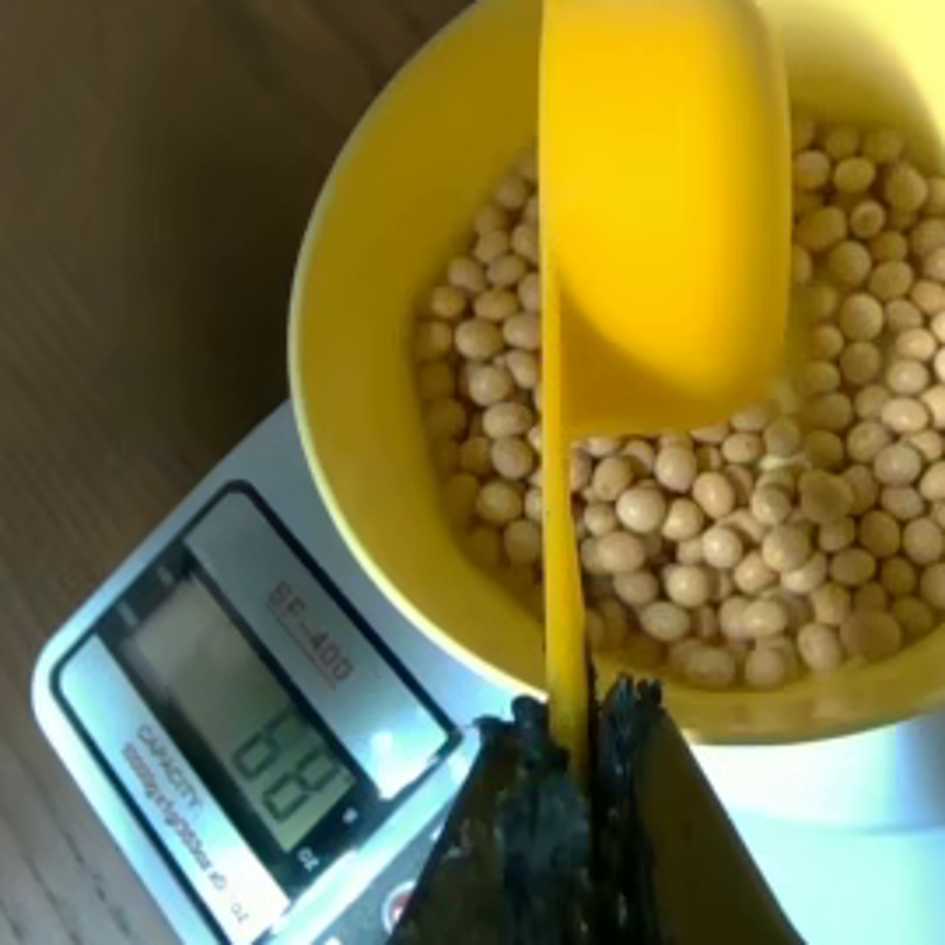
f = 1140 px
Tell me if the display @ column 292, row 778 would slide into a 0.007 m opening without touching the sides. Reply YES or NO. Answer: NO
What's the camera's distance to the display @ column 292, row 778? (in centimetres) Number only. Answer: 19.8
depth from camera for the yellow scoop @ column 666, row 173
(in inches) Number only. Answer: 4.9
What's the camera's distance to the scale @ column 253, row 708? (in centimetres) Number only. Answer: 20.4
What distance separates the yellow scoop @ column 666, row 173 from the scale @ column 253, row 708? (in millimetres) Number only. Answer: 130
